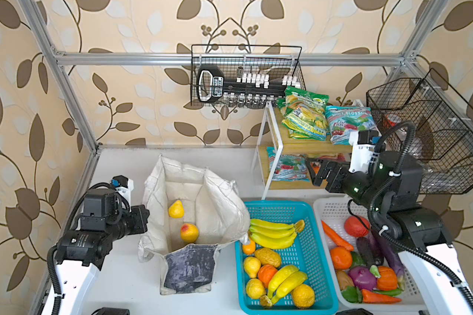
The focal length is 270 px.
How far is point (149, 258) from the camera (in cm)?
75.3
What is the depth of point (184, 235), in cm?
90.0
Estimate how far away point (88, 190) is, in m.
0.560
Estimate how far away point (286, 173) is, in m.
0.891
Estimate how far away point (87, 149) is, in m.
1.243
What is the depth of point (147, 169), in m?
0.785
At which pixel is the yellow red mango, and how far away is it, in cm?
(189, 232), 90.6 cm
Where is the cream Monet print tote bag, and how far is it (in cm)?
(217, 206), 84.7 cm
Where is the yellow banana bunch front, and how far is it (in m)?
(286, 279), 0.786 m
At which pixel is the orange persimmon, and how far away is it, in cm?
(266, 272), 81.4 cm
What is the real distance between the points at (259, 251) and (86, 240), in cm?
55.9
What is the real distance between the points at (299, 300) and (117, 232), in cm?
54.2
